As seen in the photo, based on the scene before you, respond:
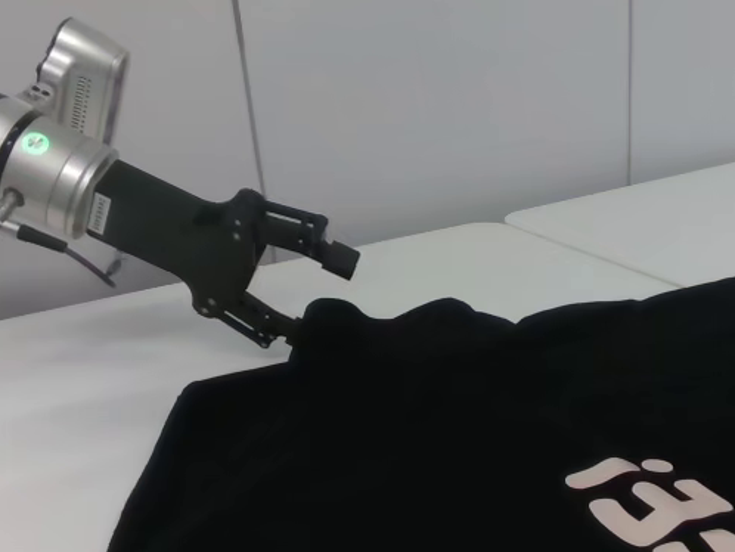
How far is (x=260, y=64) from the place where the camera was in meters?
0.775

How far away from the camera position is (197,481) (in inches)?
16.56

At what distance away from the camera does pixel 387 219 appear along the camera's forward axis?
0.856m

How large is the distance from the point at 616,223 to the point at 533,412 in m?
0.376

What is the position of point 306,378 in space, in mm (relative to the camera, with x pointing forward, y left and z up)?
(513, 35, -59)

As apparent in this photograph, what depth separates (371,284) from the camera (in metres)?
0.692

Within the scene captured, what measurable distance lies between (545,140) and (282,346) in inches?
16.62

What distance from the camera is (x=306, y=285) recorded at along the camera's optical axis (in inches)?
27.73

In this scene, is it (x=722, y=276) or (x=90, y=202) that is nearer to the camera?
(x=90, y=202)

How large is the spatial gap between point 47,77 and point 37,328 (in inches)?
8.31

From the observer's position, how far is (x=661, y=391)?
46.1cm

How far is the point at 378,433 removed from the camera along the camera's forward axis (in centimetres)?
44.8

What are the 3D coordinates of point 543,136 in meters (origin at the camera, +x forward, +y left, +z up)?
(0.889, -0.176, 0.140)

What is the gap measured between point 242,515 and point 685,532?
7.25 inches

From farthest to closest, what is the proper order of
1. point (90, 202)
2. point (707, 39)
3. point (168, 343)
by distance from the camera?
1. point (707, 39)
2. point (168, 343)
3. point (90, 202)

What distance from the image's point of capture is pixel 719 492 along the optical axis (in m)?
0.374

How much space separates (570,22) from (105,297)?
0.501m

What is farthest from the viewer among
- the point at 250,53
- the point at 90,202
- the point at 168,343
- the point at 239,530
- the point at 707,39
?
the point at 707,39

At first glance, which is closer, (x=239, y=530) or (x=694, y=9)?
(x=239, y=530)

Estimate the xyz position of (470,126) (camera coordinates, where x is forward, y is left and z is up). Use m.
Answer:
(0.859, -0.099, 0.144)

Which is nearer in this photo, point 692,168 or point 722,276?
point 722,276

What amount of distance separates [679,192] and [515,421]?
1.646ft

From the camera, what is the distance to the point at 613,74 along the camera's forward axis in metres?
0.894
